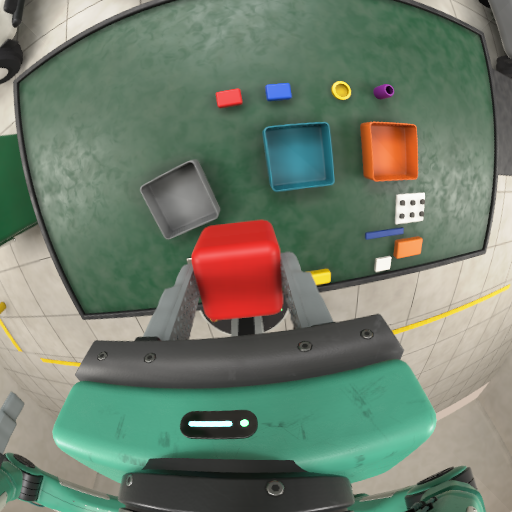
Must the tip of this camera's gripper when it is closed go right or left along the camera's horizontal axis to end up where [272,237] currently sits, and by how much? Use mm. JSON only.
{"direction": "right", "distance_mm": 22}

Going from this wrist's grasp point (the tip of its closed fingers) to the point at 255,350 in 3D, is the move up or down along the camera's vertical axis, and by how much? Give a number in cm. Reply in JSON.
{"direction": "down", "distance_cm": 1.9}

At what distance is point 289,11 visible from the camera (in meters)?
0.32

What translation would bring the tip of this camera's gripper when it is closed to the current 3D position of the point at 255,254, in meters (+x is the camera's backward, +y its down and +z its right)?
(0.024, -0.011, 0.011)

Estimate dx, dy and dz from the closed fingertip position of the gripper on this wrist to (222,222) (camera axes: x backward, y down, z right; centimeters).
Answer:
(-36.9, -8.6, -6.4)

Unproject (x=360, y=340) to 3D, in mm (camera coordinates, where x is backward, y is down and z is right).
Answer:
(-67, 26, 33)

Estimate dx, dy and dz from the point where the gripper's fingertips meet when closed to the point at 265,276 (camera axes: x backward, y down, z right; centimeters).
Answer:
(1.8, 0.2, 1.7)

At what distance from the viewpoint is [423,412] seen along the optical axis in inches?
1.55

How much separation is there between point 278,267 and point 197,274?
0.05m

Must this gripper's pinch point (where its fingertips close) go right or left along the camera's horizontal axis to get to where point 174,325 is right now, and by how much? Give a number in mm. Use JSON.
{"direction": "left", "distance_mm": 26}

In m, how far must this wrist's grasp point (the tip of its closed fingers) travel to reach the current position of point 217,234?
0.03

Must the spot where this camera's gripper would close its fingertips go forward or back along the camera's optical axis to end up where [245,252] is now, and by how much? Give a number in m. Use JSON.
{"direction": "back", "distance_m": 0.024}

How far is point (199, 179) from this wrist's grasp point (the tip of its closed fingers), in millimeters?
382

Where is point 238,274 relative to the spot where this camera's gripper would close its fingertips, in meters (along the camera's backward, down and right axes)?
(0.020, 0.001, 0.001)

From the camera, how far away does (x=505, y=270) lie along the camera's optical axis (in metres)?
1.81

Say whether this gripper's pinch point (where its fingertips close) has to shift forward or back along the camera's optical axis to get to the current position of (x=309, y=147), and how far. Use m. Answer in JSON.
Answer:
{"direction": "forward", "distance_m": 0.302}

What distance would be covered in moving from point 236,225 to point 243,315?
0.212ft

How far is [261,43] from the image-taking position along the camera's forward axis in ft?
1.19

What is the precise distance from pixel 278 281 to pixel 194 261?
54mm

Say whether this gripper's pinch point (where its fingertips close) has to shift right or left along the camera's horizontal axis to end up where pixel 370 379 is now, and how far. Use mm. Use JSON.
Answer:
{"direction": "right", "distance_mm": 42}
